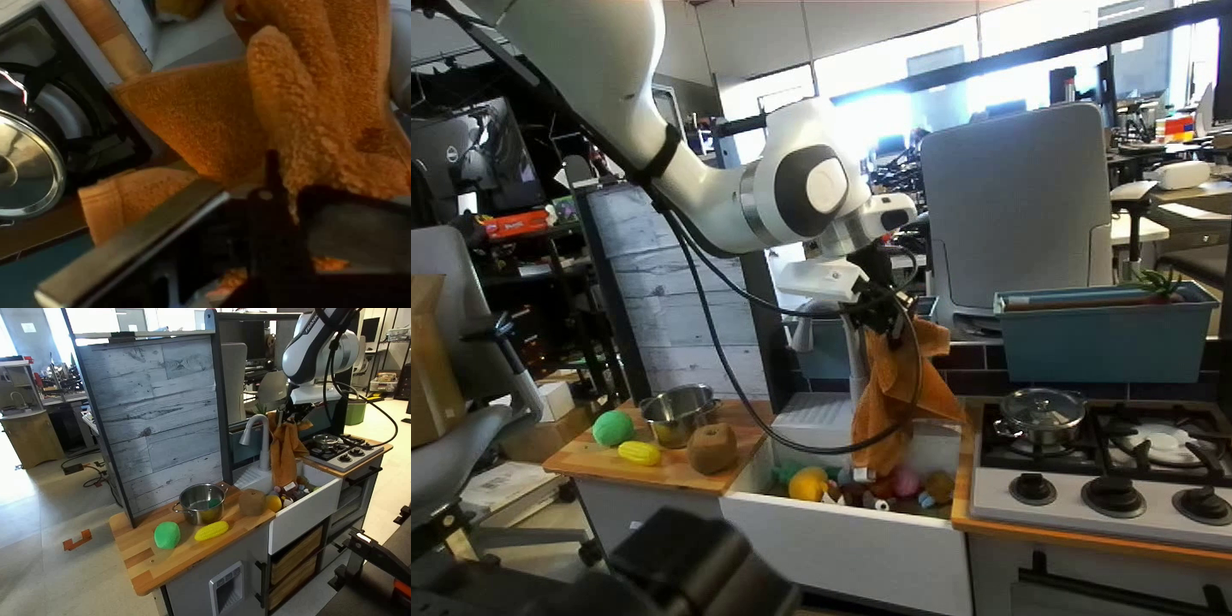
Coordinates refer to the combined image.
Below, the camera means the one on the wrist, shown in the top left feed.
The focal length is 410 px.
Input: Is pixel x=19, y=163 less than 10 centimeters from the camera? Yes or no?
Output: No.
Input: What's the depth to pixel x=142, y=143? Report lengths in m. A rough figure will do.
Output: Approx. 0.32 meters.
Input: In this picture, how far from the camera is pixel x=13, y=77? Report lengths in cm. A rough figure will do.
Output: Approx. 28 centimeters.
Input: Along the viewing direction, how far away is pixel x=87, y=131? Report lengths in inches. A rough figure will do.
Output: Approx. 12 inches.
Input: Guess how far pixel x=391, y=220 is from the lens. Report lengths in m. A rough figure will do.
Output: Approx. 0.12 meters.
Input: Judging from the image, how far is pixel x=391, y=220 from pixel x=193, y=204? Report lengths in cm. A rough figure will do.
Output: Approx. 6 centimeters.
